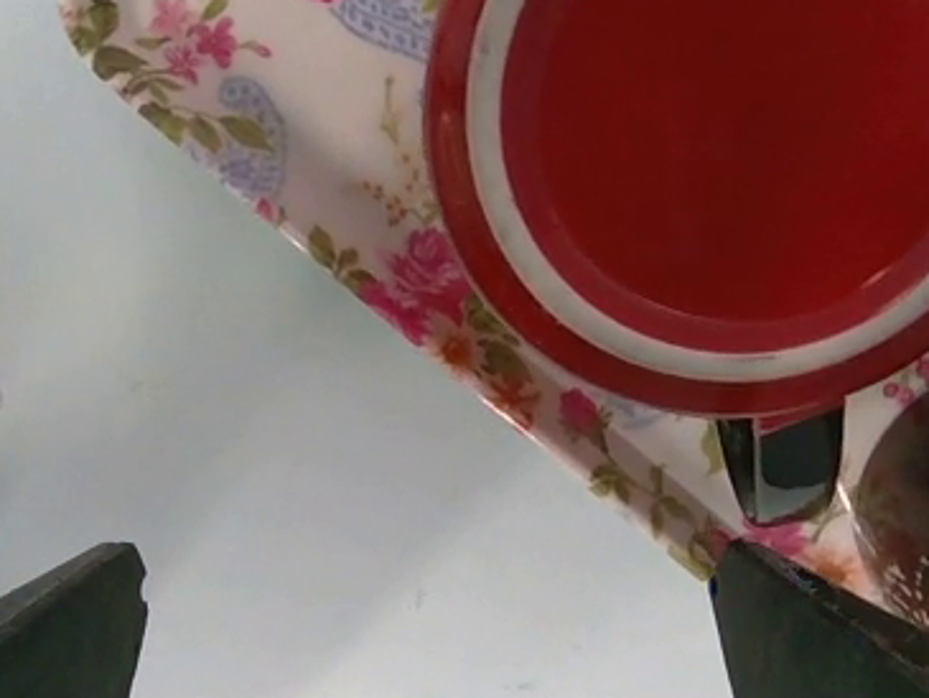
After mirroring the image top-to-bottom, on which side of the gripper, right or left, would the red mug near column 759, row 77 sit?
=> Right.
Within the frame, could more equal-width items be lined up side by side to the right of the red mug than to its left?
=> No.
